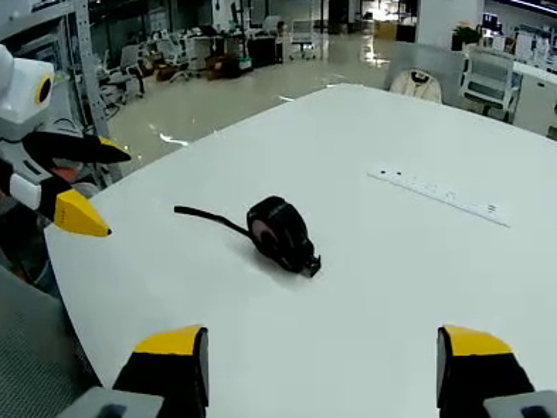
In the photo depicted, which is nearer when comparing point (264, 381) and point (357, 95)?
point (264, 381)

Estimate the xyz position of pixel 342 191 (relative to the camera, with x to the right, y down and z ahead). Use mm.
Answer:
(114, -30, 531)

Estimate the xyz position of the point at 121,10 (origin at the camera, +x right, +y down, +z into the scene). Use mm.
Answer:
(-3421, -3867, 4521)

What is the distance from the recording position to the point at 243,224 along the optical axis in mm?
483

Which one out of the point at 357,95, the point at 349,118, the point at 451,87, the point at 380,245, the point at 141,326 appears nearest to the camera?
the point at 141,326

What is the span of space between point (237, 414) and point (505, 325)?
1.070ft

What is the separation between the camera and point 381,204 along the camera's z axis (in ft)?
1.613

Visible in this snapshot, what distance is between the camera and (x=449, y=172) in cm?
55.3

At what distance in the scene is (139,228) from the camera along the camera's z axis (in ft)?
1.633

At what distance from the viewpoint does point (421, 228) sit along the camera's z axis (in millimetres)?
433

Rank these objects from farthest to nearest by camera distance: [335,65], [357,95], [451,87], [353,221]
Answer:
[335,65], [451,87], [357,95], [353,221]

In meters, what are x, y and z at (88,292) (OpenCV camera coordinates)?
(-0.297, 0.130, 0.385)

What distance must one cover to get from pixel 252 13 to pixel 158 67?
85.62 inches

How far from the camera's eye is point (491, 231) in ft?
1.317

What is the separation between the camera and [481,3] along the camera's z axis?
3.468 m

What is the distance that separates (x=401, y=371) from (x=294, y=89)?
3763mm

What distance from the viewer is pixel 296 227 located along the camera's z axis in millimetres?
368

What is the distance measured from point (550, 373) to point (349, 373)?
0.249m

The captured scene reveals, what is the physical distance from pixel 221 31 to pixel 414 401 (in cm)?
550.4

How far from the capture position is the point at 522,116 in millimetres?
2064

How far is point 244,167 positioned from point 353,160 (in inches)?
9.14

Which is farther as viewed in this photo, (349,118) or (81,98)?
(81,98)

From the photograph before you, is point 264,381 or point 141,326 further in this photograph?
point 141,326
